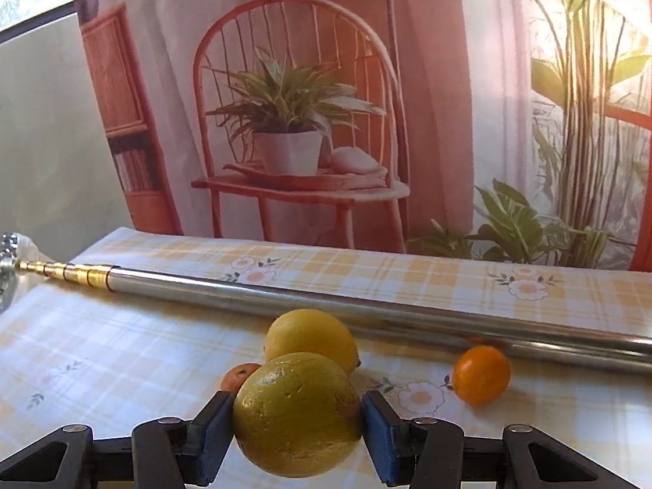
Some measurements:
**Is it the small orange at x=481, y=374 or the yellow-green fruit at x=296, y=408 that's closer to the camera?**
the yellow-green fruit

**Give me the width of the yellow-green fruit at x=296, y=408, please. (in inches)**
1.5 in

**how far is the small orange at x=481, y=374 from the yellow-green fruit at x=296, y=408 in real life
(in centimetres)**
17.8 cm

